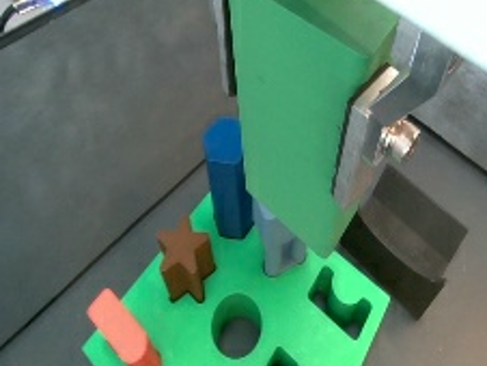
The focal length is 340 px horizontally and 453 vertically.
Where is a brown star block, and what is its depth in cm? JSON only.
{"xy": [188, 259], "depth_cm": 32.6}
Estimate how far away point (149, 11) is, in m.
0.454
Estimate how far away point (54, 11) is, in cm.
42.4
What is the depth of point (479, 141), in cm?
50.3
